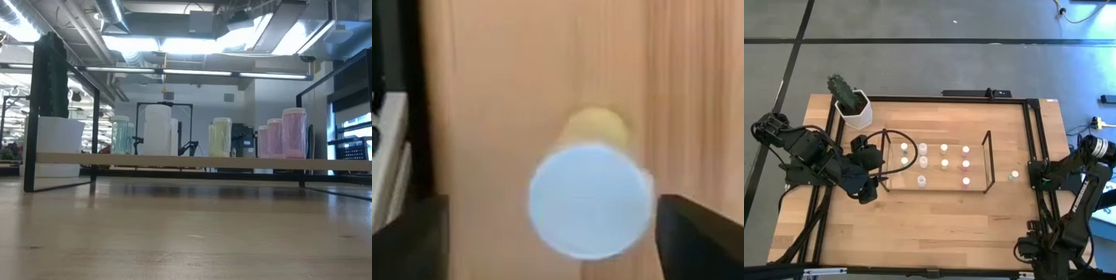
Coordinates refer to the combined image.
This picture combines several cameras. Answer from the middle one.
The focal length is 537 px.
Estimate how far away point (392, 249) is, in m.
0.077
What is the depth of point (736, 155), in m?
0.165
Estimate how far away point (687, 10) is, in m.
0.160
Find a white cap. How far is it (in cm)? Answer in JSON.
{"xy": [589, 198], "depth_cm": 11.2}
